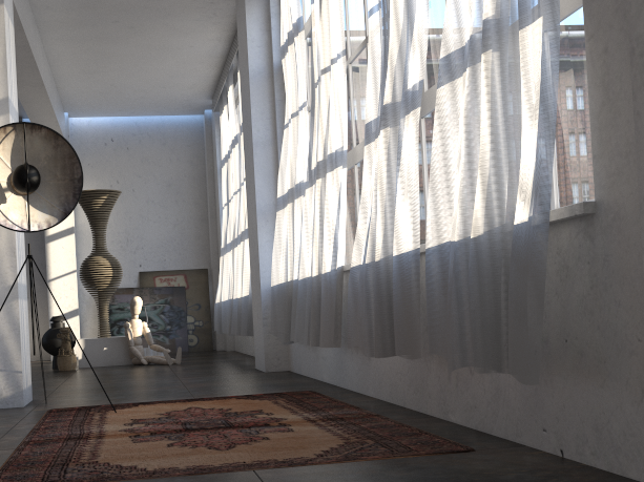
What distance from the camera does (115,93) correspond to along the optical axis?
13922 mm

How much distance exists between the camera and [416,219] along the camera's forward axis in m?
4.36

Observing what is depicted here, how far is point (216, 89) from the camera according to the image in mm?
13852

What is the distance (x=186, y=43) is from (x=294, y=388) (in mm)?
6130

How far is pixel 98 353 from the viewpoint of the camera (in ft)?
38.9

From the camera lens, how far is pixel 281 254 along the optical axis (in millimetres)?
8327

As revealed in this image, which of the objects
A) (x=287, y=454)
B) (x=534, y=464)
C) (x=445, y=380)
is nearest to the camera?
(x=534, y=464)

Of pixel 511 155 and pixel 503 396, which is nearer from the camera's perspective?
pixel 511 155

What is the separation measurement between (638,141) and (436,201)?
57.4 inches

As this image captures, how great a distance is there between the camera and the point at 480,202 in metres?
3.39

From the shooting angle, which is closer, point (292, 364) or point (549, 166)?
point (549, 166)

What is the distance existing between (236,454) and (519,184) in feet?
5.04

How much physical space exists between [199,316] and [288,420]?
1084cm

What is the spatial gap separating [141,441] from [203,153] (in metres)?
11.9

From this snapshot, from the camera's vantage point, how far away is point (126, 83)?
13360 millimetres

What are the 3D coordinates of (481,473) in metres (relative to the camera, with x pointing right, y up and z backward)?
(0.53, -0.76, -3.05)

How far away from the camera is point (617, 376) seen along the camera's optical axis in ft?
9.52

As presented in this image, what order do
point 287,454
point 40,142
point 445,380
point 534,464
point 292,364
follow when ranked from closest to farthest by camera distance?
point 534,464, point 287,454, point 445,380, point 40,142, point 292,364

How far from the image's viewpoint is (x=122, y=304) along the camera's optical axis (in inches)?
598

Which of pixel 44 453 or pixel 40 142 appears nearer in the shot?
pixel 44 453

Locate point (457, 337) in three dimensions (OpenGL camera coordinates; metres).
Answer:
(0.52, -0.37, -3.55)

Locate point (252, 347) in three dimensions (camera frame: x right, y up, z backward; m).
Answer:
(-0.94, -1.44, -12.52)

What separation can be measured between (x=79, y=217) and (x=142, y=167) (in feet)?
4.42
